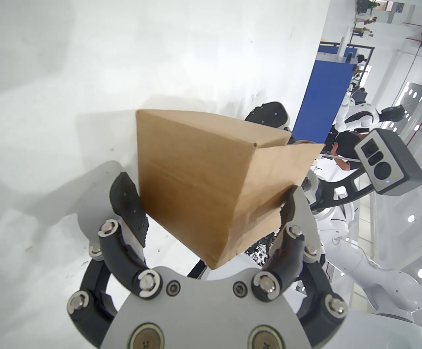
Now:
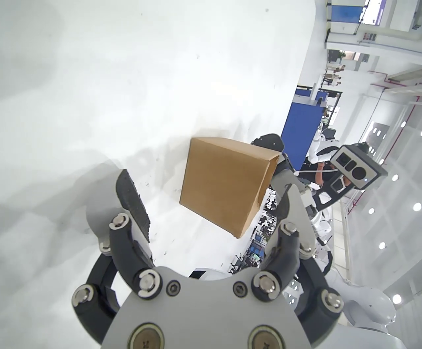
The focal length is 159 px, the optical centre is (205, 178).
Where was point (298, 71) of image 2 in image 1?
[322, 16]
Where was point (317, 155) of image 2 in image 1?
[345, 122]
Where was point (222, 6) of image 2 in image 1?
out of view
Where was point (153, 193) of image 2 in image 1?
hidden
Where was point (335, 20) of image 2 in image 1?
out of view
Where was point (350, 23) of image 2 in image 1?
out of view
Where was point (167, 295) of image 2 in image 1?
on the gripper
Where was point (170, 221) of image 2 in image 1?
hidden
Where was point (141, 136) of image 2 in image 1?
[67, 117]
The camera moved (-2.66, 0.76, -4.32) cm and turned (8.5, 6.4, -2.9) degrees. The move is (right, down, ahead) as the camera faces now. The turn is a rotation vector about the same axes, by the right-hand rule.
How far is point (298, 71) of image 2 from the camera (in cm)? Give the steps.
In image 1: (322, 16)
Lens distortion: too large to triangulate
Depth by eye ≈ 45.6 cm
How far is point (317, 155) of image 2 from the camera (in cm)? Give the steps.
In image 1: (345, 122)
Lens distortion: too large to triangulate
Depth by eye ≈ 207.4 cm
